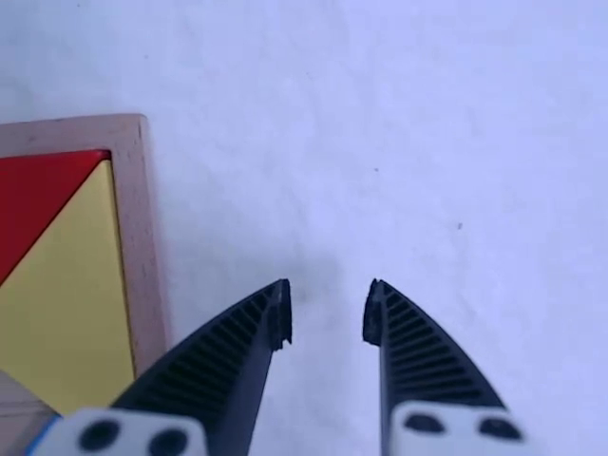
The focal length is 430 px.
Of the spot at pixel (476, 404) and the spot at pixel (292, 68), which one is farther from the camera? The spot at pixel (292, 68)
Can you tell how far the spot at pixel (275, 252) is from the camera? (Unit: centimetres) Roughly 13.6 centimeters
Report the point-to-point distance between the spot at pixel (275, 252) and the spot at pixel (423, 422). (Unit: centimetres) Roughly 7.3 centimeters
For this image, determine the depth of the spot at pixel (93, 231). (Unit: centimetres) Roughly 12.4 centimeters
How far does the camera sit from the spot at pixel (572, 327)? (Unit: centimetres) Roughly 14.4 centimeters
What depth does the camera see the spot at pixel (332, 300) at? (Unit: centimetres) Roughly 13.9 centimeters
